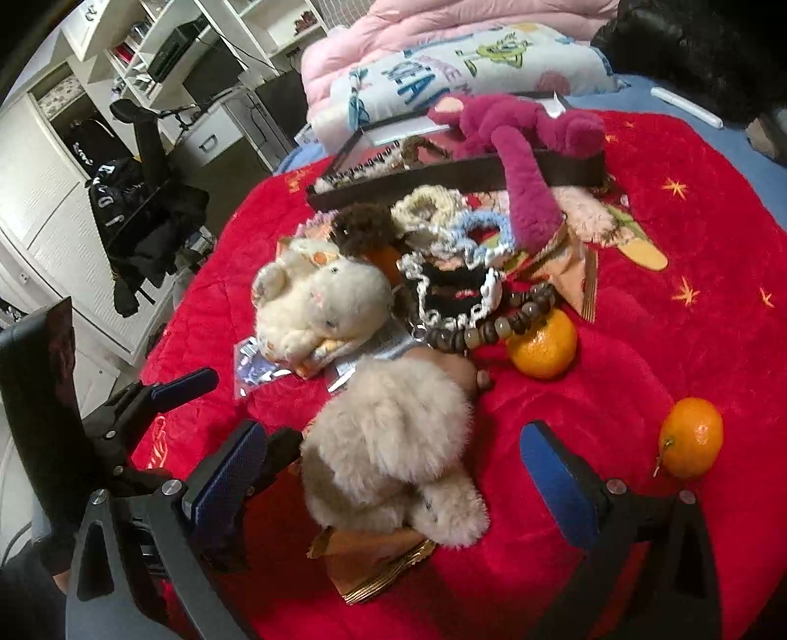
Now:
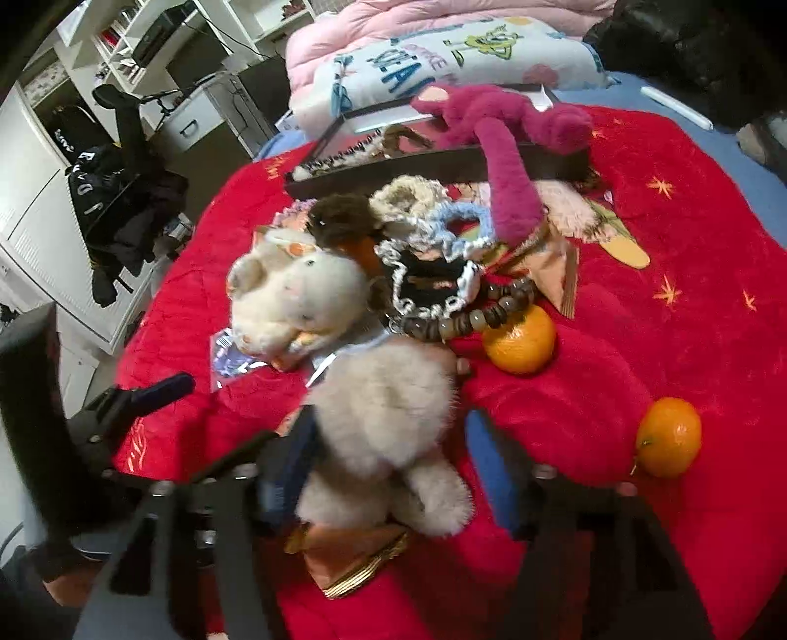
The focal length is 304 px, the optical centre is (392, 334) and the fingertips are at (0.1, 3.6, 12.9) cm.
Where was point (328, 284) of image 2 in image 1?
[352, 291]
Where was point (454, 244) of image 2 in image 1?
[476, 251]
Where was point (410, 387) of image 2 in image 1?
[430, 397]
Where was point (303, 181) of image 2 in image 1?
[325, 193]
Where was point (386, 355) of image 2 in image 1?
[407, 365]
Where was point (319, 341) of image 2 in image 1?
[344, 348]
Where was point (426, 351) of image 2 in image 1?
[448, 361]
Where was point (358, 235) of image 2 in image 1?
[381, 244]
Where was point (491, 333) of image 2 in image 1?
[515, 339]
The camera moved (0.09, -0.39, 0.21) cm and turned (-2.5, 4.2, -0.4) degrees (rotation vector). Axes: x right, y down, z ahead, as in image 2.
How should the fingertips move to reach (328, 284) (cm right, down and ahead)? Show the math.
In image 1: (352, 291)
Lens distortion: small
With the camera's turn undone = (352, 291) rotated by (2.5, -4.2, 0.4) degrees = (329, 276)
Shift in y = 276 - 284 = -8 px, too small to triangulate
Depth by eye ≈ 16.2 cm
Right of the camera = (x - centre x) × depth / focal length = (328 - 392) × 16.2 / 304 = -3.4 cm
Down from the camera = (y - centre y) × depth / focal length = (284 - 334) × 16.2 / 304 = -2.7 cm
Offset = (right, down, depth) - fingertips = (-3.4, -2.7, 16.2) - (0.1, 3.6, 12.9) = (-3.5, -6.3, 3.3) cm
Would closing now pinch that exact spot? no
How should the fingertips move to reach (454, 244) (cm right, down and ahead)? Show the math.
In image 1: (476, 251)
Lens distortion: small
With the camera's turn undone = (476, 251) rotated by (2.5, -4.2, 0.4) degrees = (454, 239)
Shift in y = 239 - 244 = -5 px, too small to triangulate
Depth by eye ≈ 19.0 cm
Right of the camera ≈ 4.1 cm
Down from the camera ≈ -5.9 cm
Offset = (right, down, depth) - fingertips = (4.1, -5.9, 19.0) - (0.1, 3.6, 12.9) = (4.0, -9.5, 6.1) cm
Would closing now pinch that exact spot? no
